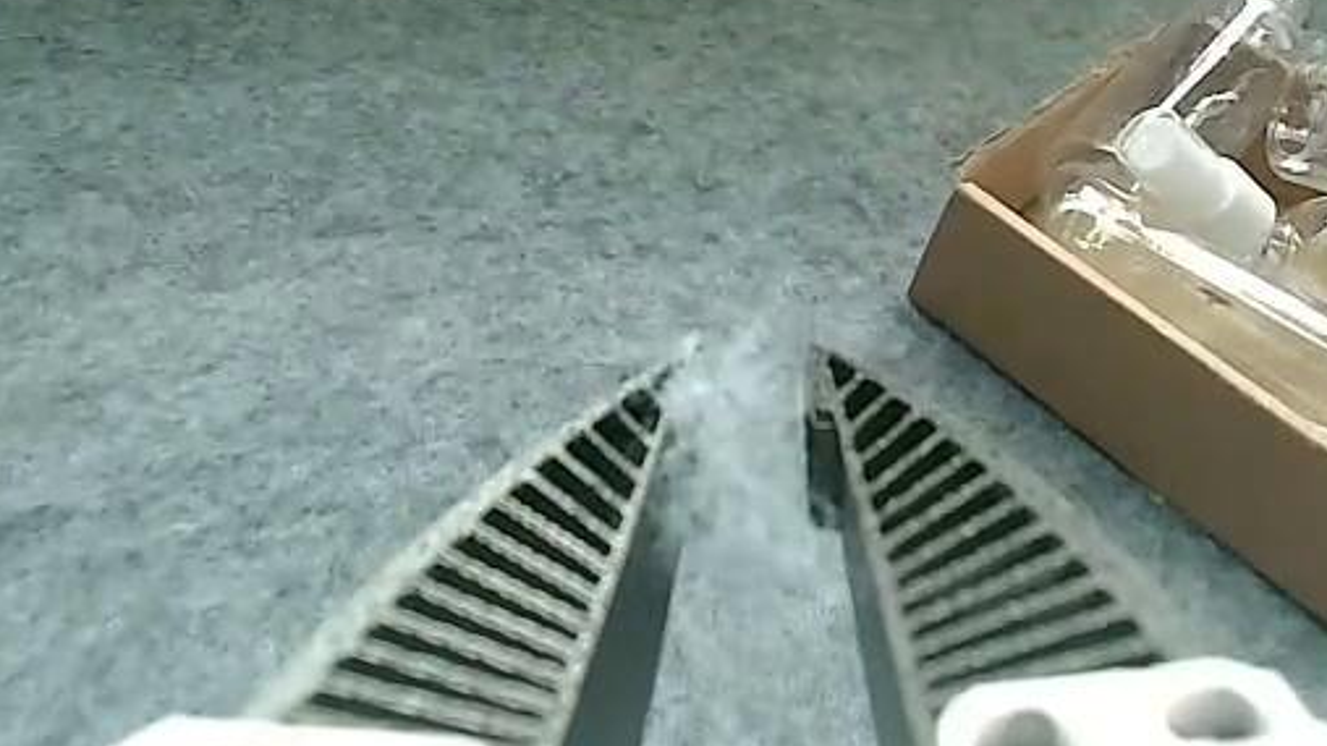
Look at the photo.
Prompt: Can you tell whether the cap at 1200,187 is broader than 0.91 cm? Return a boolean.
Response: true

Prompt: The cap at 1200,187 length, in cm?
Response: 4.7 cm

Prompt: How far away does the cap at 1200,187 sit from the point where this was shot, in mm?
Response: 290 mm

